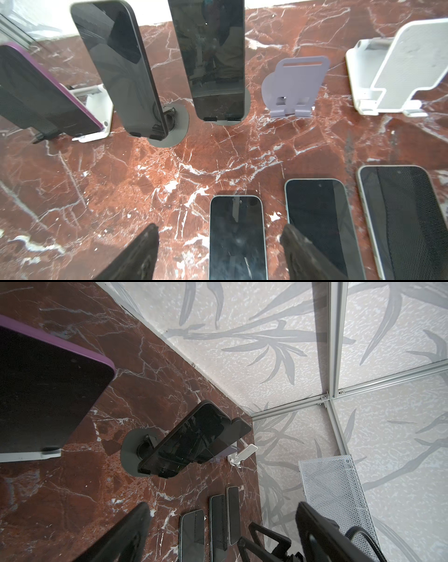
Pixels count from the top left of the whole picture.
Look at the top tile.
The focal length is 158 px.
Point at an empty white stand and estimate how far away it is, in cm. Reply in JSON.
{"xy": [400, 73], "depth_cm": 18.6}
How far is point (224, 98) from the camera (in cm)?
21.0
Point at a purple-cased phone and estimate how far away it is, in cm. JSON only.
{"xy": [44, 92], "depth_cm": 22.9}
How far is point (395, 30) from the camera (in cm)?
26.6
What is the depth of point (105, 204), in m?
0.262
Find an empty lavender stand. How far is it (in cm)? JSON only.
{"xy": [295, 84], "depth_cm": 20.4}
